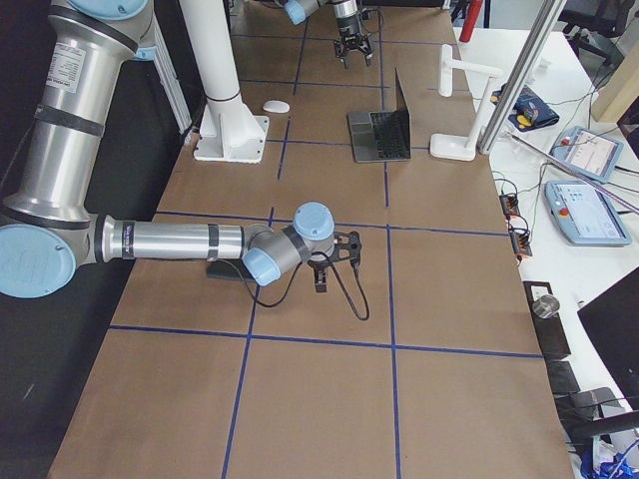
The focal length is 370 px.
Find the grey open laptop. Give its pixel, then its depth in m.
(385, 135), 1.495 m
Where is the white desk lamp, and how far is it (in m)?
(445, 147), 1.434 m
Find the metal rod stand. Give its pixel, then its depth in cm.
(628, 203), 138.8 cm
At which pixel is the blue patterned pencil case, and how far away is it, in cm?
(531, 112), 170.9 cm
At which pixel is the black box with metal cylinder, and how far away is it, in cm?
(544, 305), 108.3 cm
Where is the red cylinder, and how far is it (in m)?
(469, 26), 2.060 m
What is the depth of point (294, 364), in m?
0.976
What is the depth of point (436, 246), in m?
1.192
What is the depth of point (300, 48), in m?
1.884
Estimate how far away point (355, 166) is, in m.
1.400
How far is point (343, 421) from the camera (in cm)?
89.9
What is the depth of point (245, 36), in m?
1.948
